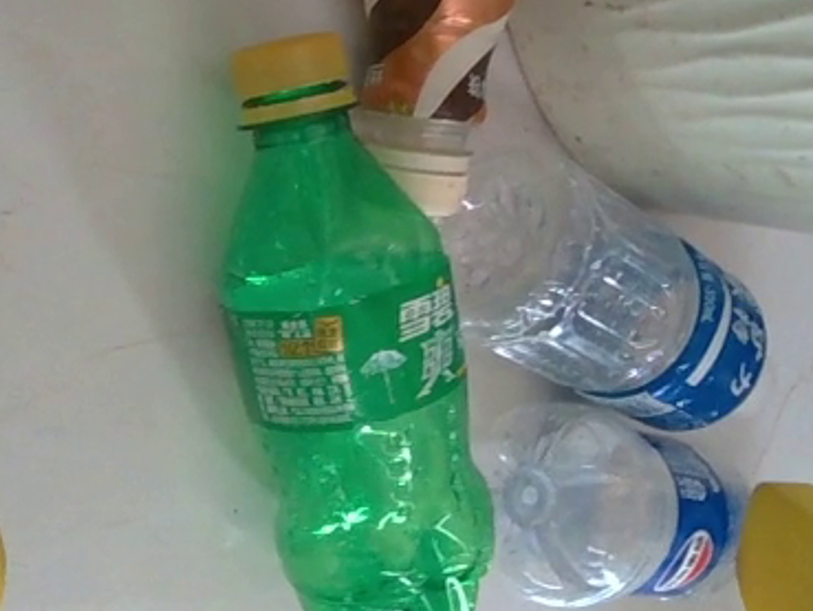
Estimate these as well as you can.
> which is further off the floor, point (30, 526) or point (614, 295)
Point (614, 295) is higher.
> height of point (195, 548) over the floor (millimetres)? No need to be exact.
Its height is 0mm.
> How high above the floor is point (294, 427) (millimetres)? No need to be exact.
Its height is 40mm.
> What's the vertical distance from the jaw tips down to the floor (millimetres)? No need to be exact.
The tips are 149mm up.
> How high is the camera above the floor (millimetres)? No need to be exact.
It's 222mm up.
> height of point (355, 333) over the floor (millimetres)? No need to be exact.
Its height is 54mm.
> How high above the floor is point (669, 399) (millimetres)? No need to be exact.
It's 51mm up.
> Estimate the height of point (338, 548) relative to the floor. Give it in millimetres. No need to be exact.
It's 41mm up.
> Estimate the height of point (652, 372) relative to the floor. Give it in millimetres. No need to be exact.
It's 53mm up.
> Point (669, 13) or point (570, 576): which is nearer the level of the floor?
It's point (570, 576).
